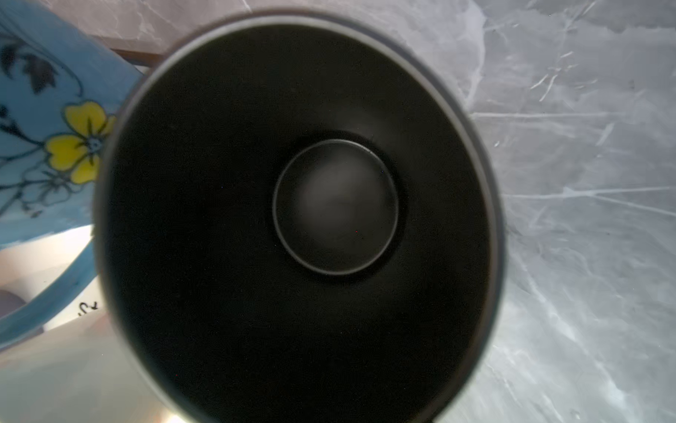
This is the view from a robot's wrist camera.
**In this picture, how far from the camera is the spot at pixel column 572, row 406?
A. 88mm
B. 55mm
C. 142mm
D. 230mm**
C.

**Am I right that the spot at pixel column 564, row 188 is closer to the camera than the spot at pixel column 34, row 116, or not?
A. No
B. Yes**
A.

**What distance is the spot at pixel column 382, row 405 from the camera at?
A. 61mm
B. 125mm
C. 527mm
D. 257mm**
A.

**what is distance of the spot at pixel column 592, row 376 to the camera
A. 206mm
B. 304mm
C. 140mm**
C.

